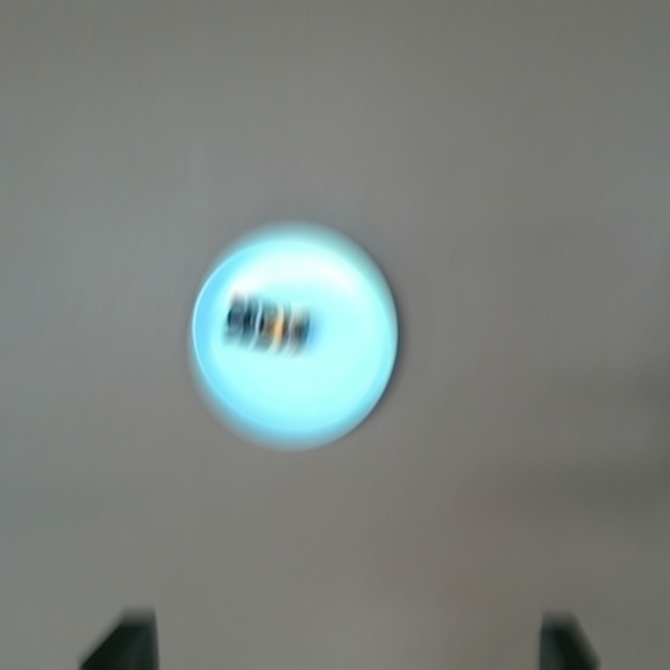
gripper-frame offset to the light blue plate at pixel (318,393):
Left by 5.4 cm, up by 3.9 cm, forward by 43.3 cm
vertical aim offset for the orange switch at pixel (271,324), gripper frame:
Up by 10.0 cm
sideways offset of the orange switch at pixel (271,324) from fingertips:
Left by 9.1 cm
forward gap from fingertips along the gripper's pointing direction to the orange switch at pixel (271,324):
40.4 cm
